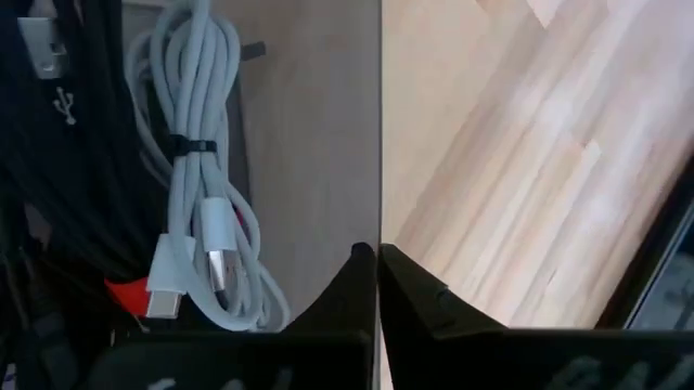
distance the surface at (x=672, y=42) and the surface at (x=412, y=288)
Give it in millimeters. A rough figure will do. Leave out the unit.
373
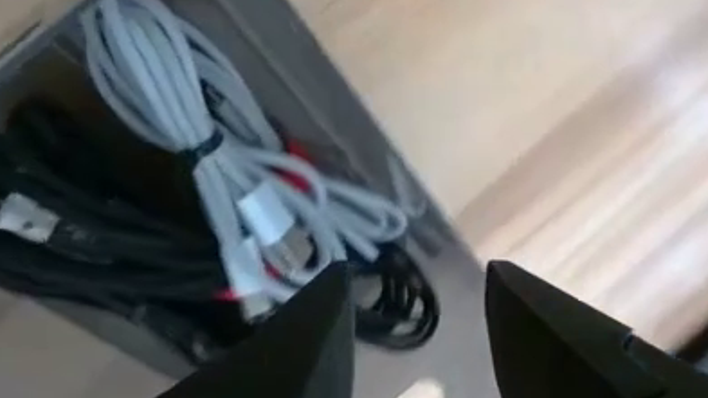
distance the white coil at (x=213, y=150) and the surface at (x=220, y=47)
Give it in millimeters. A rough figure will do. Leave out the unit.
40
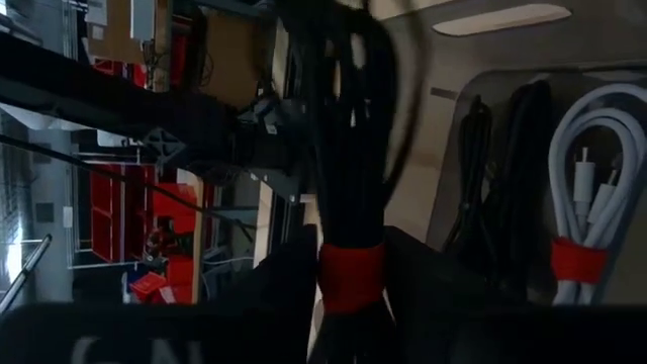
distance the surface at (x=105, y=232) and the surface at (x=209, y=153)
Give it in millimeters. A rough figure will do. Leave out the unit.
4011
